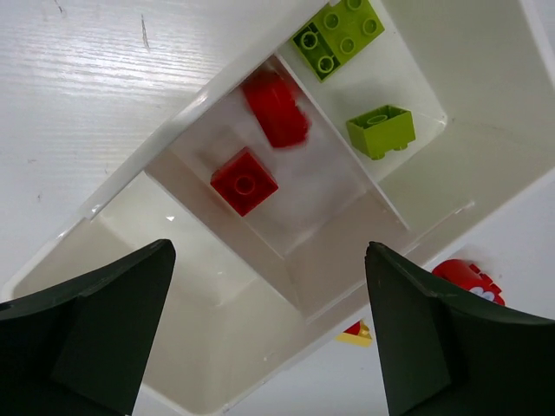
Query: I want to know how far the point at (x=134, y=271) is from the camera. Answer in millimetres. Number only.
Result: 112
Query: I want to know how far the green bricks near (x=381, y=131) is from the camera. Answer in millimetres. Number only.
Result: 208
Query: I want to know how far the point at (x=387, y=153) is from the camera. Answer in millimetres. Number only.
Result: 252
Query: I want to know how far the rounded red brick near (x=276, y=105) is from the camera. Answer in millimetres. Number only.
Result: 194
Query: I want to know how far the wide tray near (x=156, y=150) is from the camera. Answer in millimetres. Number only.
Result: 140
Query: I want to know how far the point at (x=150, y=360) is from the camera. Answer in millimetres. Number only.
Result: 209
